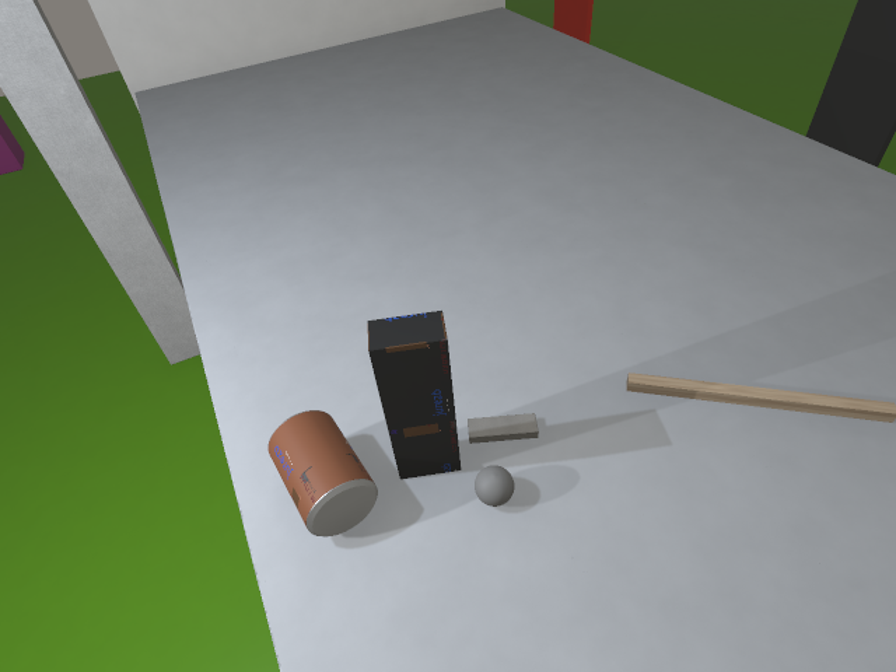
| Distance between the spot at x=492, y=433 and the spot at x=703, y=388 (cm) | 24.5 cm |
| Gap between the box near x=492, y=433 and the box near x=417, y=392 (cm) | 1.4 cm |
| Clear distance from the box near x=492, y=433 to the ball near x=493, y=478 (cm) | 4.6 cm |
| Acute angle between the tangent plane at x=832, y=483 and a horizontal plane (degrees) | 0 deg |
